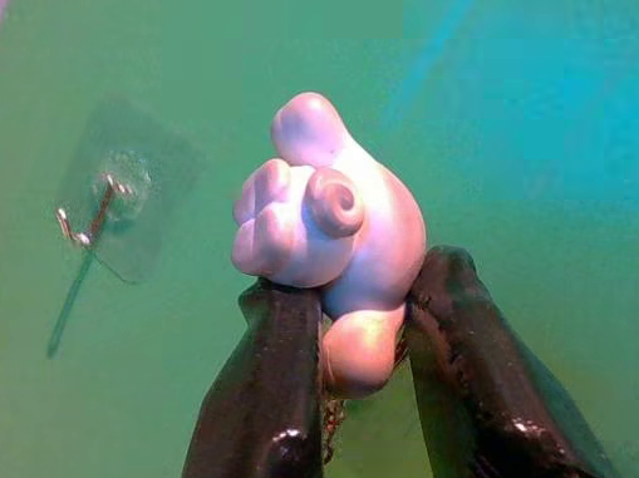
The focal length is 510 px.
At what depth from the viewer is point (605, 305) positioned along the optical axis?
0.105 m

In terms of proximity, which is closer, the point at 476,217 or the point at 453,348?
the point at 453,348

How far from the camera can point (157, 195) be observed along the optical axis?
15.2cm

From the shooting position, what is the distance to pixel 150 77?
15.4cm

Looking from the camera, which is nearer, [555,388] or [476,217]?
[555,388]

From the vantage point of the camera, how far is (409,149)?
0.404 feet

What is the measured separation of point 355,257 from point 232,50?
8.6cm

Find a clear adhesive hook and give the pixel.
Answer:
(109, 203)

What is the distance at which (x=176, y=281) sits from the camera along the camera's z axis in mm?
149

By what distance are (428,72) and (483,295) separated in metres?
0.065

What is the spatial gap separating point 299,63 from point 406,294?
0.075 meters

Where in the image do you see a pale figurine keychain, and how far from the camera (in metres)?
(327, 228), 0.081 metres

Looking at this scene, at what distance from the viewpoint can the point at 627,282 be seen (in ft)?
0.340

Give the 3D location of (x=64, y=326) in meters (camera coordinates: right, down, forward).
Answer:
(-0.084, 0.029, 0.166)

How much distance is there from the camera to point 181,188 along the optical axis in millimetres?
149

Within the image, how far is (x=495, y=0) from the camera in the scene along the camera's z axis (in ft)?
0.389

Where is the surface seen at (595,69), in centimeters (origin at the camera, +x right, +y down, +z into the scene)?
(5.9, -3.6, 10.9)

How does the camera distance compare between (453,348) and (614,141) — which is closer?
(453,348)
